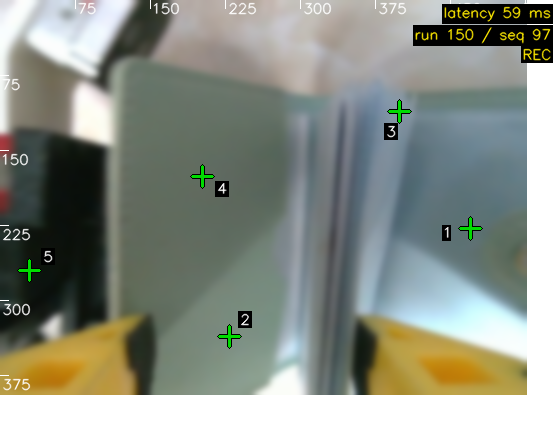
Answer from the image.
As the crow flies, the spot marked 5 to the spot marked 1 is 4.8 inches.
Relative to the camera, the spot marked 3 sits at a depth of 4.1 inches.
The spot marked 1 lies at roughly 4.4 inches from the camera.
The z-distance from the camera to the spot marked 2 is 4.6 inches.
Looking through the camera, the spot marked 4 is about 3.9 inches away.
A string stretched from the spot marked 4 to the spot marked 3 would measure 2.3 inches.
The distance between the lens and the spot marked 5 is 3.5 inches.
